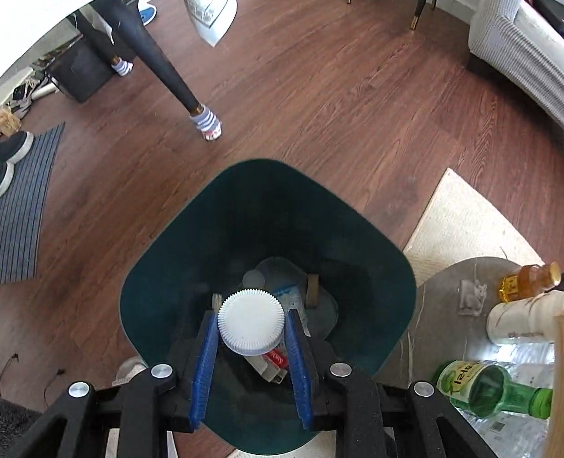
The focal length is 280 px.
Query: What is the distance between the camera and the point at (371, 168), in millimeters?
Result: Around 584 millimeters.
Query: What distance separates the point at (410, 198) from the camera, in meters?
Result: Around 0.56 meters.
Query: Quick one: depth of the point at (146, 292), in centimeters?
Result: Around 26 centimeters.
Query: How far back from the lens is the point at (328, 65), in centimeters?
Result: Around 72 centimeters.
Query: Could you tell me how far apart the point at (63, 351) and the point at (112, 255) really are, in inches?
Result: Around 11 inches.
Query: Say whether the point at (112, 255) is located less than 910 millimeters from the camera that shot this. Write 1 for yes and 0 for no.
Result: 1
